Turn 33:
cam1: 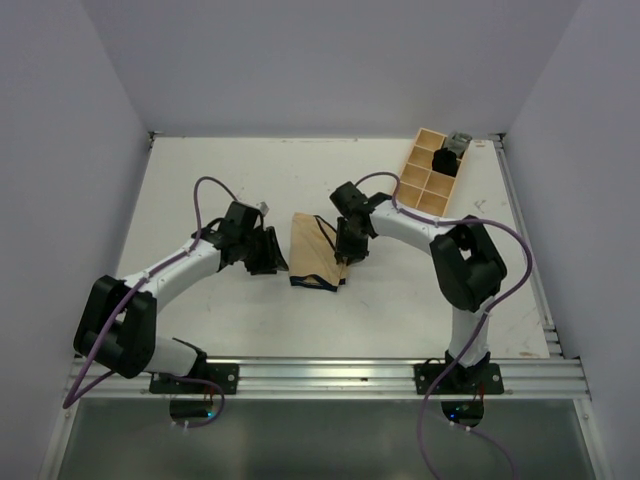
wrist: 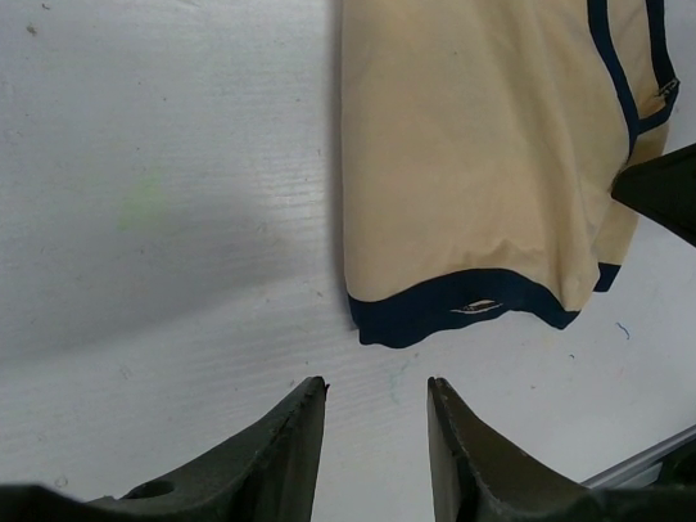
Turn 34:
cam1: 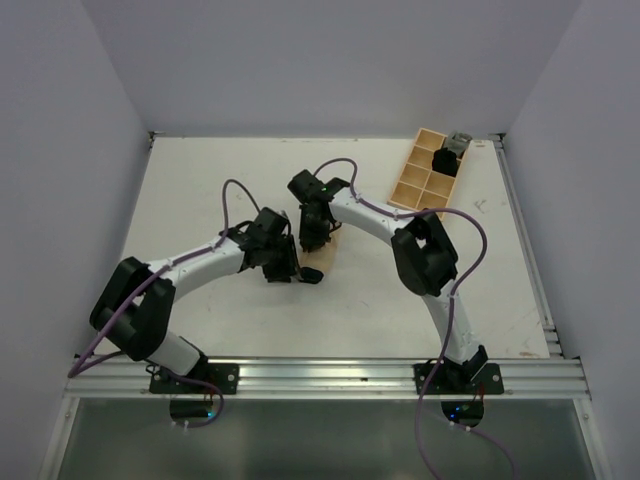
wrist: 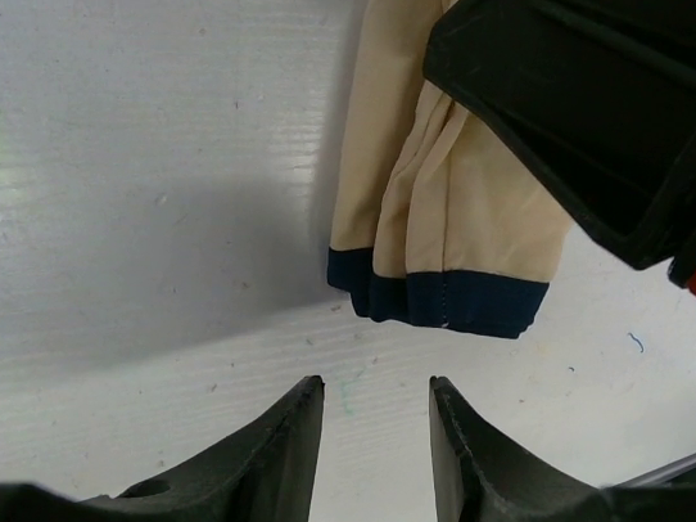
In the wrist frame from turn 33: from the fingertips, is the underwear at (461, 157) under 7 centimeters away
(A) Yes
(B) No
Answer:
B
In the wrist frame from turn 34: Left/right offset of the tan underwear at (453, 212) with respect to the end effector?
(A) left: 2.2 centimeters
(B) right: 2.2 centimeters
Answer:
B
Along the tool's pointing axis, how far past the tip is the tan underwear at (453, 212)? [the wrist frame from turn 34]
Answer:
3.1 centimeters
